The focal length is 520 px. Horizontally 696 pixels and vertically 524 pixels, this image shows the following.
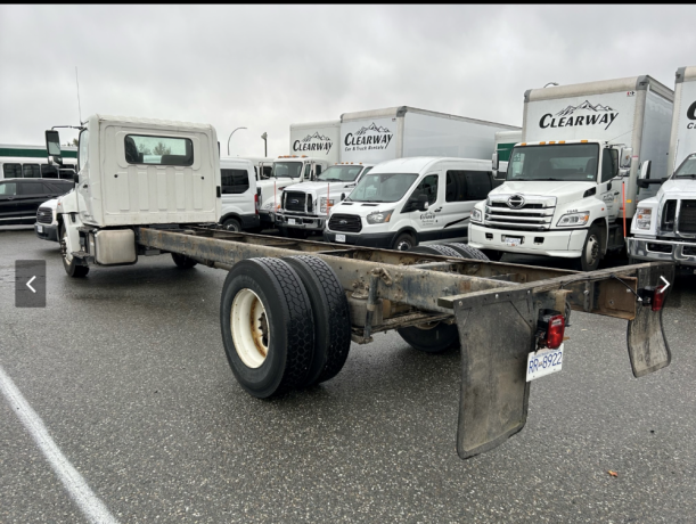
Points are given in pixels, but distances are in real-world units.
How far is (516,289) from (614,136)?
883cm

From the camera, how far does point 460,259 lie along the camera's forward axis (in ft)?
14.4

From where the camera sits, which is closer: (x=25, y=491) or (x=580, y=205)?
(x=25, y=491)

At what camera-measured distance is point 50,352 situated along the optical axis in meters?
4.98

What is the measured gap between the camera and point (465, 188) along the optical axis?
39.0ft

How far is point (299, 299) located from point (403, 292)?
0.69 m

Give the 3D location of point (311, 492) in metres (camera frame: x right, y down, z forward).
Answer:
(-0.19, 1.21, 2.73)

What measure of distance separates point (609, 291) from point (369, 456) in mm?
1761

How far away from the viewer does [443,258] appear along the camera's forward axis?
4.57 metres

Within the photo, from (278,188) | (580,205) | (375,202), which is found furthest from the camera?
(278,188)

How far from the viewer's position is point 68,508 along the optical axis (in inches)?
102

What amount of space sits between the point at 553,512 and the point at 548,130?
9.63m

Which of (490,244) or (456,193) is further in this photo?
(456,193)

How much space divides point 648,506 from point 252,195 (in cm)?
1217

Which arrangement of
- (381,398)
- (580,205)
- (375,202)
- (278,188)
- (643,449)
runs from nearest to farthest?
(643,449)
(381,398)
(580,205)
(375,202)
(278,188)

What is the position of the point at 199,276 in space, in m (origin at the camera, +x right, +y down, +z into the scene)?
(-2.63, 0.25, 9.28)

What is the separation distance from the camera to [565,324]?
2.78 meters

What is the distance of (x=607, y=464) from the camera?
3053mm

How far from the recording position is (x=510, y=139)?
15.9 m

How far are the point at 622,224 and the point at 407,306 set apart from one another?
795 cm

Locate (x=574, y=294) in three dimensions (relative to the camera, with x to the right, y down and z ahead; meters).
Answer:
(1.34, 0.19, 3.08)

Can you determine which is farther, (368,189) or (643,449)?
(368,189)

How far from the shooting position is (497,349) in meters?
2.55
